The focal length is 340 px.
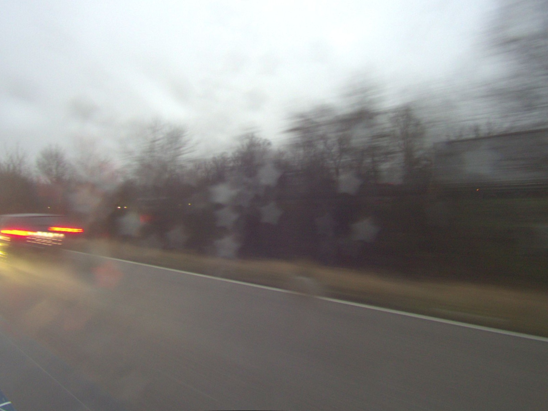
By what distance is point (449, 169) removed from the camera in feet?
29.4

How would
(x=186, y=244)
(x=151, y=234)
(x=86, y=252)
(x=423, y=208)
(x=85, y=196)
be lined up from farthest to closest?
(x=85, y=196), (x=151, y=234), (x=186, y=244), (x=423, y=208), (x=86, y=252)

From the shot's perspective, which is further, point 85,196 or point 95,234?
point 85,196

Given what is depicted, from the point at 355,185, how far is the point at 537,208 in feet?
13.1

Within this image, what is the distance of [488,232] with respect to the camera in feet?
27.4

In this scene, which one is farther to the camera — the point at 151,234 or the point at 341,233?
the point at 151,234

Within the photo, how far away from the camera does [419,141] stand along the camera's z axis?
9.87m

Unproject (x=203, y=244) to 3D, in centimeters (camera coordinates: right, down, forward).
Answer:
(-296, 157, 1422)

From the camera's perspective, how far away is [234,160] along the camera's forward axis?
1375 cm

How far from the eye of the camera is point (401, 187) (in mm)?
9815

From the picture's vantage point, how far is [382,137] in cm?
1036

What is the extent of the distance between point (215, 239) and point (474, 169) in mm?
17214

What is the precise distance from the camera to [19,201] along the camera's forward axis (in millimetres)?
30999

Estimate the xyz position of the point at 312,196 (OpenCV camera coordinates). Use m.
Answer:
(1.36, -0.34, 12.43)

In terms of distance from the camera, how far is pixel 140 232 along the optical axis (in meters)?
17.0

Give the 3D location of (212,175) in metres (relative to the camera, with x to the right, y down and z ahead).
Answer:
(-2.46, -1.15, 13.48)

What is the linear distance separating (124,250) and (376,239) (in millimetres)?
8314

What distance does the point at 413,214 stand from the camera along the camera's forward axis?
9.30 m

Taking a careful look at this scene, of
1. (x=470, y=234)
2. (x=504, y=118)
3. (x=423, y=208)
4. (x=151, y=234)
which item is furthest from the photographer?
(x=151, y=234)

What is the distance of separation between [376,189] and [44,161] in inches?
1292

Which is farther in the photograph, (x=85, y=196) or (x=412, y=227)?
(x=85, y=196)

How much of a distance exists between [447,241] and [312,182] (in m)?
4.47

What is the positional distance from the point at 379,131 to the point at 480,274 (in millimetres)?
4698
